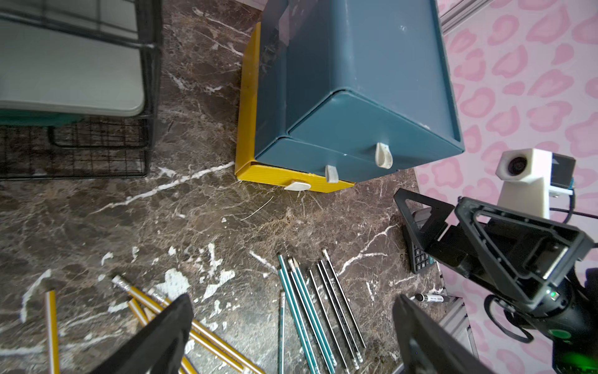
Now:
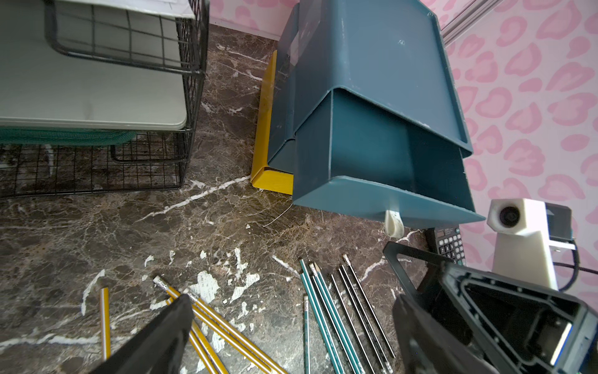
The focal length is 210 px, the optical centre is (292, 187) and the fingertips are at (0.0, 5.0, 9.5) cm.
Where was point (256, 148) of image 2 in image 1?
[240, 138]
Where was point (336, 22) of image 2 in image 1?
[339, 5]
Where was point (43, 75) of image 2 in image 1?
out of view
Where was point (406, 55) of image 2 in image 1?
[407, 43]
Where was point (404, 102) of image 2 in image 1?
[402, 102]
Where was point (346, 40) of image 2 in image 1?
[350, 29]
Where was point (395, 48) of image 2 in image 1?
[397, 36]
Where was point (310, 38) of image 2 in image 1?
[305, 17]
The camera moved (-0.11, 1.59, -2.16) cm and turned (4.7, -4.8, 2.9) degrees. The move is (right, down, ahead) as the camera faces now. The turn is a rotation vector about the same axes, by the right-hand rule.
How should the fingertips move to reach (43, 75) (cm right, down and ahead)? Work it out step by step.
Match in image 1: out of view, so can't triangulate
Estimated depth ≈ 12.6 cm
Right of the camera ≈ -15.0 cm
Down from the camera ≈ -6.3 cm
Offset = (right, down, depth) - fingertips = (-15.0, -6.3, 12.6) - (0.0, 5.0, 9.5) = (-15.0, -11.3, 3.1) cm
Between the fingers? no
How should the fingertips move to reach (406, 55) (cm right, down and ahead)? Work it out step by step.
Match in image 1: (407, 43)
Lens distortion: small, but non-square pixels can throw off triangulation
Estimated depth ≈ 22.2 cm
Right of the camera ≈ 12.2 cm
Down from the camera ≈ -13.1 cm
Offset = (right, down, depth) - fingertips = (12.2, -13.1, 22.2) - (0.0, 5.0, 9.5) = (12.2, -18.1, 12.7) cm
Between the fingers? no
